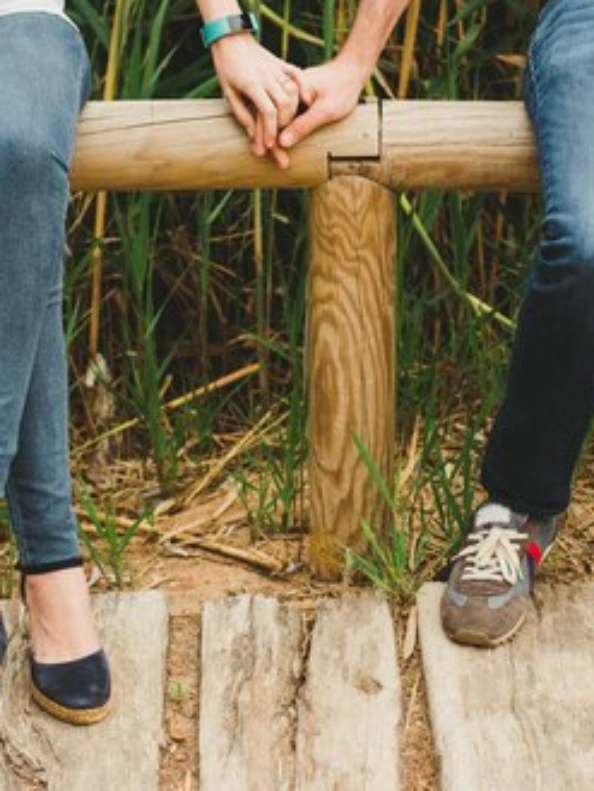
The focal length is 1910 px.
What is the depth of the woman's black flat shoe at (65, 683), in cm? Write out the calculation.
Edges: (30, 687), (112, 687)
Physical size parallel to the image plane ~ 9.1 cm
Size in the image = 112 - 30 = 82 px
Depth = focal length * physical size / size in the image = 1910 * 9.1 / 82 = 212.0 cm
